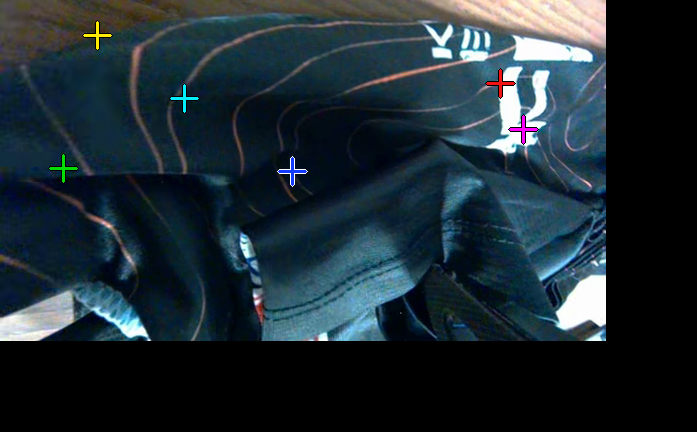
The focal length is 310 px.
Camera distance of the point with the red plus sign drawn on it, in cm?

11.7

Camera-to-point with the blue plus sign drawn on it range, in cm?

9.1

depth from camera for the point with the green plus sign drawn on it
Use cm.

6.5

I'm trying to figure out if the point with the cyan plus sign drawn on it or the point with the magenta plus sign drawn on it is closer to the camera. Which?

point with the cyan plus sign drawn on it

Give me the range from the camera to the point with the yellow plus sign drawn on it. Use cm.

6.4

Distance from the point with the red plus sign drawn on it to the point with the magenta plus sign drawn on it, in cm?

3.2

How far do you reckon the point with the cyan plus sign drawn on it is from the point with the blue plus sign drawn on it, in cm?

3.5

